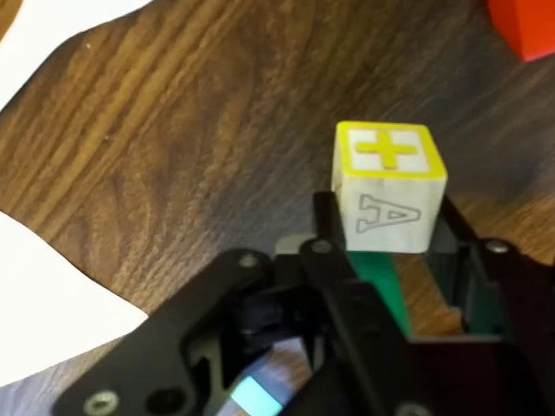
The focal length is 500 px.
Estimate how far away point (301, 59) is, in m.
0.17
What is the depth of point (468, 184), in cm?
21.1
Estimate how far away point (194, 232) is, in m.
0.23
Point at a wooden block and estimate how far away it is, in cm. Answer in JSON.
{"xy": [388, 167], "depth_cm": 14.5}
